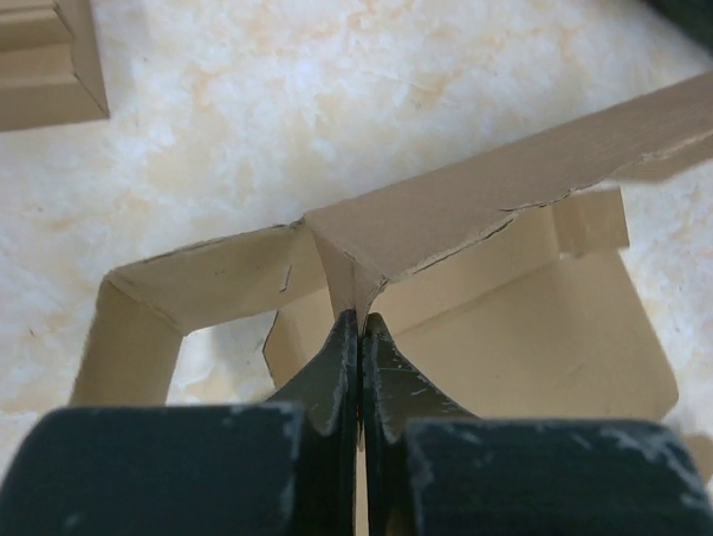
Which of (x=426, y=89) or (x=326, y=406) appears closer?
(x=326, y=406)

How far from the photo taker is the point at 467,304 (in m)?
0.389

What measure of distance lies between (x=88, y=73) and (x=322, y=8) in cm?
20.1

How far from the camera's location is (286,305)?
1.170 ft

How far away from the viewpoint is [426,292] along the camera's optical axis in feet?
1.248

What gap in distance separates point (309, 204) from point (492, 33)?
24.6 cm

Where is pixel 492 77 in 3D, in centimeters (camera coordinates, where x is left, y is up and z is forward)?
(-12.8, 17.9, 42.9)

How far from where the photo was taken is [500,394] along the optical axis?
1.259 ft

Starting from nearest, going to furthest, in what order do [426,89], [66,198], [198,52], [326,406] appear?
1. [326,406]
2. [66,198]
3. [198,52]
4. [426,89]

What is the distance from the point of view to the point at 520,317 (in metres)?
0.398

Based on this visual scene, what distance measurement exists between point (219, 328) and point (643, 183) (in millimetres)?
419

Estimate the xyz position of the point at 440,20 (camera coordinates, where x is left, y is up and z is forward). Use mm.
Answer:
(-79, 231, 427)

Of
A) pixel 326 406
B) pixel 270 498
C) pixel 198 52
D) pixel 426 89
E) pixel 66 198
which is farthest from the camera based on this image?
pixel 426 89

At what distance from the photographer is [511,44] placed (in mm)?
438

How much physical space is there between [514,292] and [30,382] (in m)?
0.383

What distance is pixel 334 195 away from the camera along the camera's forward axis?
38.8cm

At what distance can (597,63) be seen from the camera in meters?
0.454

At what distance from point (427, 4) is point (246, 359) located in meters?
0.358

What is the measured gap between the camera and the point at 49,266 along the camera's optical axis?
0.343m

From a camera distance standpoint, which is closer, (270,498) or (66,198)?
(270,498)

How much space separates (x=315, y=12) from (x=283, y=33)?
0.036m

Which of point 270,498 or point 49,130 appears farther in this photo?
point 49,130

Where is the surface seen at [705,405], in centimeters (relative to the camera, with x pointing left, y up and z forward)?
(-33.0, -13.0, 42.7)
